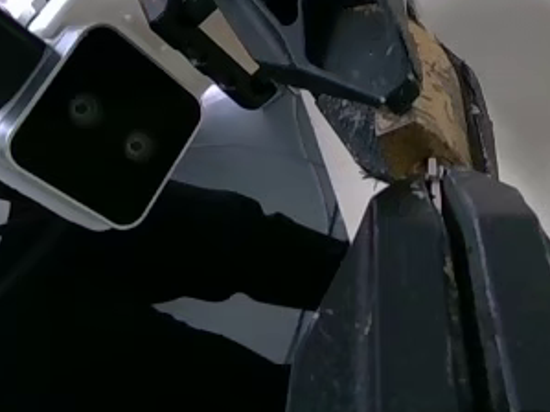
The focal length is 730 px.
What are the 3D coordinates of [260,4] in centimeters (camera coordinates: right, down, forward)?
(-0.2, -3.4, 12.2)

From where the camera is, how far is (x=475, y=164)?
0.370 feet

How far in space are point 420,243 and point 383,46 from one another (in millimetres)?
43

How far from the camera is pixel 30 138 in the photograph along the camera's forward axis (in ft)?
0.55

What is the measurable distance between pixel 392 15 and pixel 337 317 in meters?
0.05

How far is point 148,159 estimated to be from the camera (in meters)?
0.18

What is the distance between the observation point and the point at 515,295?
6.5 cm

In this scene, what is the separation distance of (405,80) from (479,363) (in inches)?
1.88

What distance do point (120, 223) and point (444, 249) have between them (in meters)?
0.12

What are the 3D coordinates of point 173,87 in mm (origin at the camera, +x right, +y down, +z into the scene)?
(-25, -30, 182)

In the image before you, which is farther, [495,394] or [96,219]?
[96,219]

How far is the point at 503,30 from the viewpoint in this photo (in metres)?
0.26

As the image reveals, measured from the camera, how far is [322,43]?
11.4 cm

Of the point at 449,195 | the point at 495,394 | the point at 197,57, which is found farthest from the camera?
the point at 197,57

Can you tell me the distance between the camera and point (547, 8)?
0.25m

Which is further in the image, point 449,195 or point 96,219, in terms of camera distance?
point 96,219

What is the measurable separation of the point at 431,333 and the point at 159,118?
0.13 meters

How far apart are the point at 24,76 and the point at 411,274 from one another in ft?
0.42

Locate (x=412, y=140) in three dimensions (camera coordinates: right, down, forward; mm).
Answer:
(21, -10, 106)

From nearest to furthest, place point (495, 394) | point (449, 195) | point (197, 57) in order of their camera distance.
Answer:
point (495, 394)
point (449, 195)
point (197, 57)

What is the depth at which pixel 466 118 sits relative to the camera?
0.387ft

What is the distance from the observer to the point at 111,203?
0.587ft

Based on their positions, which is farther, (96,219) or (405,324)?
(96,219)
